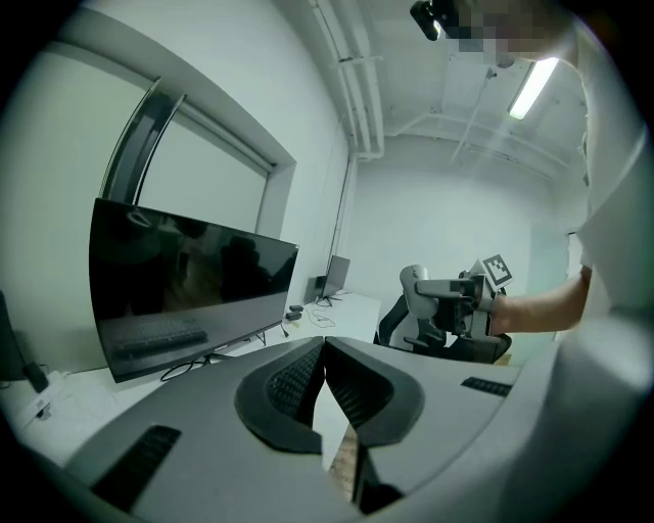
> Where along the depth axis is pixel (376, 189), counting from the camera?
Roughly 2.082 m.
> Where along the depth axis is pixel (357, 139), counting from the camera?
Roughly 1.714 m.
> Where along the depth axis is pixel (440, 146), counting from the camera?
Roughly 1.757 m.
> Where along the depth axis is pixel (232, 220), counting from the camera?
Roughly 0.797 m.
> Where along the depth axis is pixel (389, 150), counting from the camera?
Roughly 2.025 m.
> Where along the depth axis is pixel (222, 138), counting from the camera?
Roughly 0.587 m.
